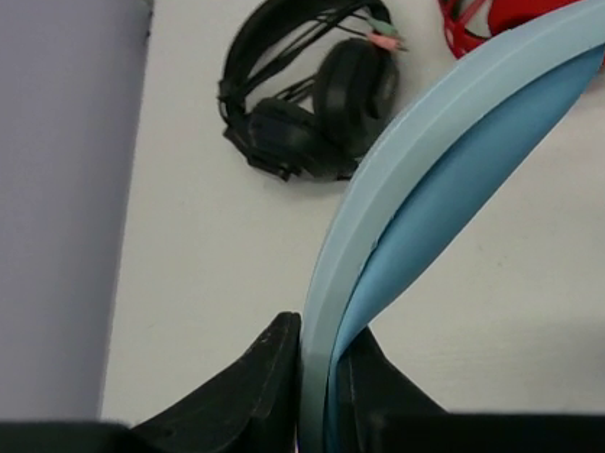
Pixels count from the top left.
Locate the smooth blue headband with one point. If it isn't there, say "not visible". (482, 97)
Say the depth of pixel (74, 450). (Unit: metres) 0.033 m
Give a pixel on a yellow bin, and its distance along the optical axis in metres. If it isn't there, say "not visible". not visible
What's the z-distance of pixel (404, 353) from the camera (metres)? 0.394 m
